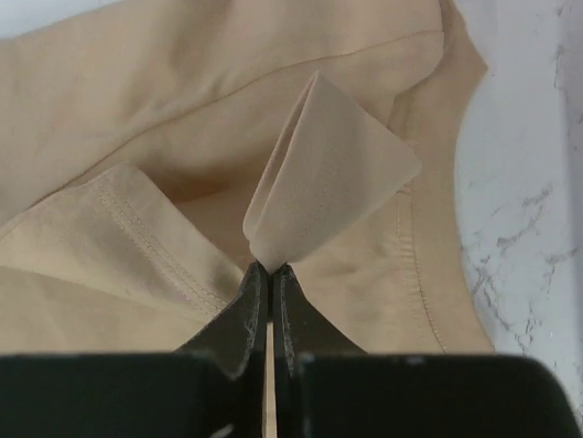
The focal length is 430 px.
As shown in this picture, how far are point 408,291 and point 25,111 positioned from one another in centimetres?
23.8

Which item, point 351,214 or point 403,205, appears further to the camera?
point 403,205

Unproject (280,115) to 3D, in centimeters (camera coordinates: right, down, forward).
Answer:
(-0.6, -5.4, 22.5)

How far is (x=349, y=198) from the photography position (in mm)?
164

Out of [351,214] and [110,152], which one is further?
[110,152]

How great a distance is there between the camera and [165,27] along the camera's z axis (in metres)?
0.222

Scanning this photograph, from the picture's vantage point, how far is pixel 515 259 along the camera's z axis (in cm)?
23.0

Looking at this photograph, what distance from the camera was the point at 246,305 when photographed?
0.347ft

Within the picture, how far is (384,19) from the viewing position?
0.215 metres

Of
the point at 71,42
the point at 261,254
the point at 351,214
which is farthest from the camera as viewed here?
the point at 71,42

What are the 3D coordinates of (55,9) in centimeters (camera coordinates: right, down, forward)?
(-13.5, -12.0, 24.0)

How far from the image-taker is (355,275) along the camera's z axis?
239mm

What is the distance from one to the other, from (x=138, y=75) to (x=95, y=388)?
0.223 meters

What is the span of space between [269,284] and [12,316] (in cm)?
21.7

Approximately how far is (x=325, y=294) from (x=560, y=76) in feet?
0.541

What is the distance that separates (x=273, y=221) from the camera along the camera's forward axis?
0.149 metres

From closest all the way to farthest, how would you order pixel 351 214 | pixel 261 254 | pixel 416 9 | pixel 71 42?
pixel 261 254 → pixel 351 214 → pixel 416 9 → pixel 71 42

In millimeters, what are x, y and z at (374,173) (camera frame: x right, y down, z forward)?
(32, -18, 170)

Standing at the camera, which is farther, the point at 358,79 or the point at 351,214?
the point at 358,79

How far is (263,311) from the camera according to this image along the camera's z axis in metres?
0.102

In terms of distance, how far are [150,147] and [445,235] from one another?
16.6 centimetres

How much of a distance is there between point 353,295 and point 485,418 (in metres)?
0.211

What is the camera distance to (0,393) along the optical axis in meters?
0.032
